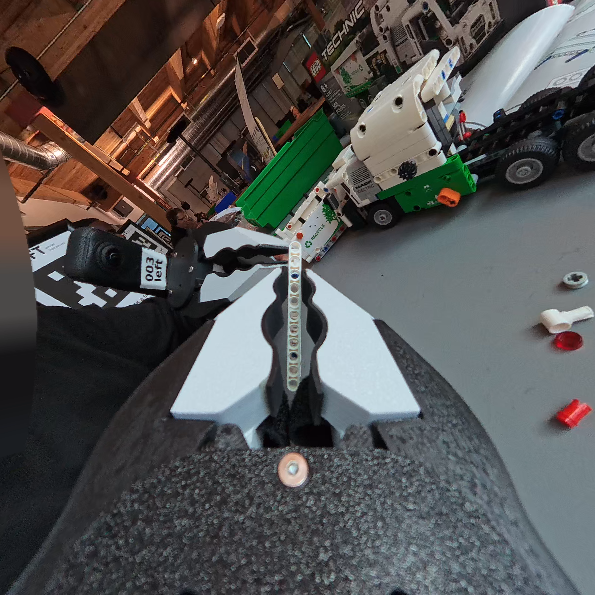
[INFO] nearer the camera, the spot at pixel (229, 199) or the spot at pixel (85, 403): The spot at pixel (85, 403)
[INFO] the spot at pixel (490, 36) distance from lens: 0.31 m
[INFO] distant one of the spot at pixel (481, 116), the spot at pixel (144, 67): The spot at pixel (144, 67)
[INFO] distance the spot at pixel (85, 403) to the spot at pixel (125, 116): 6.37 m
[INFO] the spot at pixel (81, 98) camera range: 2.99 m
